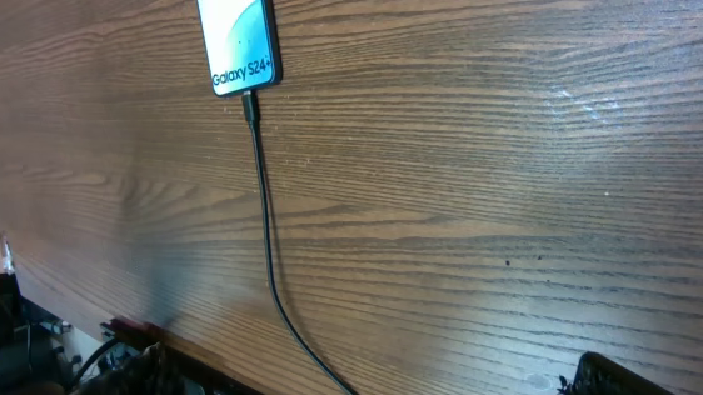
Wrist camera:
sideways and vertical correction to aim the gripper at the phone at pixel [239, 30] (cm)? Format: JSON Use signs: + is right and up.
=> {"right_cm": -10.5, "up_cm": 7.7}
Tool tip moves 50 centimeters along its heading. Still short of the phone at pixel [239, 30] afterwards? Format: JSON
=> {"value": false}
